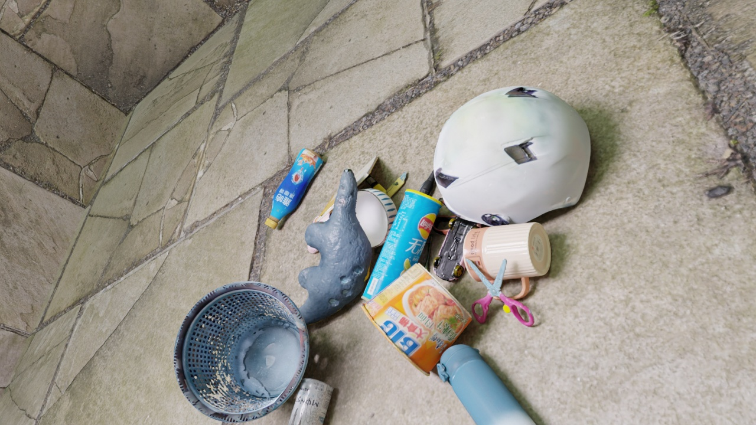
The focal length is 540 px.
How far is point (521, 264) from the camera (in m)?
0.774
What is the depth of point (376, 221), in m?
1.037
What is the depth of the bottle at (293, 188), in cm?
137.1
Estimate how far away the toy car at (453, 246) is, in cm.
91.9
